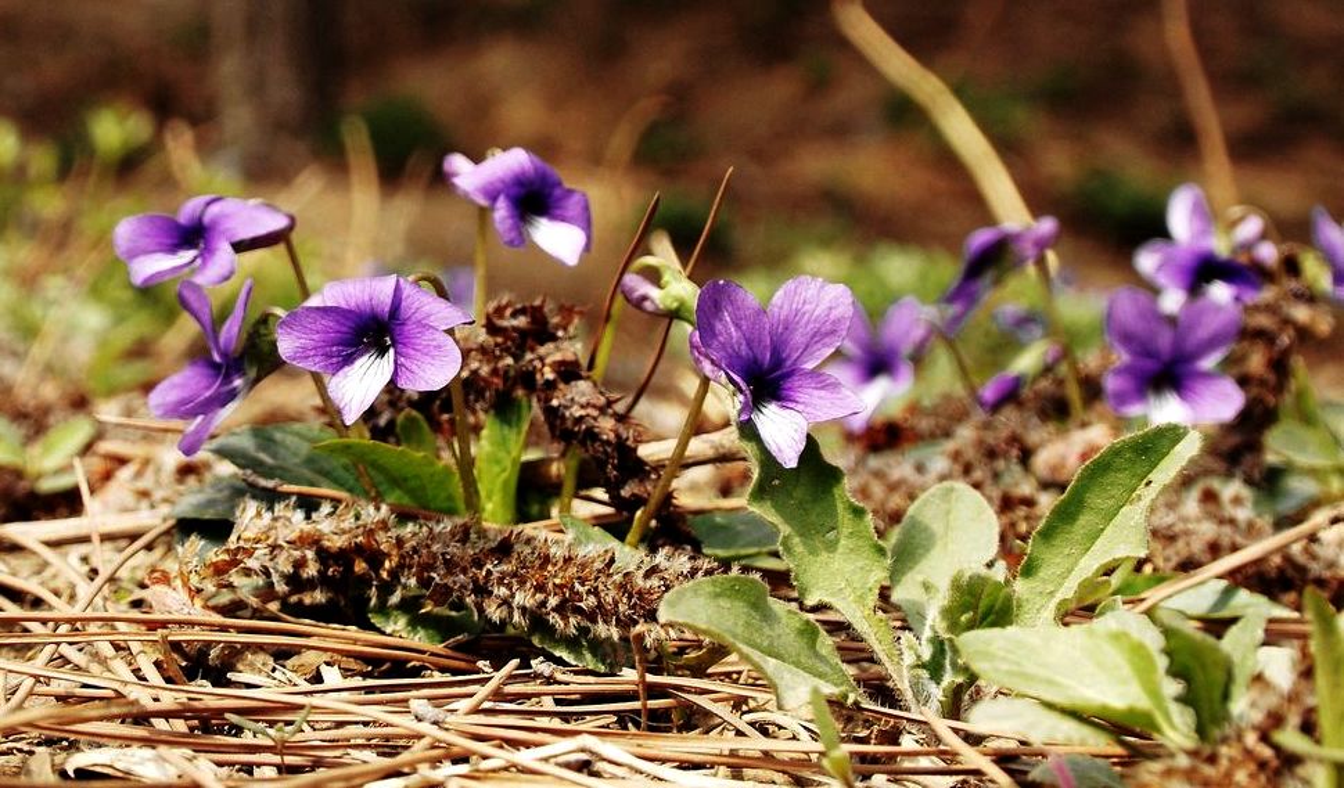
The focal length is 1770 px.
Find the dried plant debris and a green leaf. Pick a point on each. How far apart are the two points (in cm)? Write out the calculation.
Dried plant debris: at (435, 572), depth ≈ 19.4 cm
Green leaf: at (823, 539), depth ≈ 19.8 cm
Difference in the image plane ≈ 4.3 cm
Depth difference = 19.8 − 19.4 = 0.4 cm
Distance = √(difference in the image plane² + depth difference²) = √(4.3² + 0.4²) = 4.3 cm
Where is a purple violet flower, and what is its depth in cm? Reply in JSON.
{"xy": [373, 339], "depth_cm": 18.9}
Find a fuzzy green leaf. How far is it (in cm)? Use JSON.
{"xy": [1086, 670], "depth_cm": 17.1}
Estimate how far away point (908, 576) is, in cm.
20.2
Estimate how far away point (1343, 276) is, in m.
0.262
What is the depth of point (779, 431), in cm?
18.8
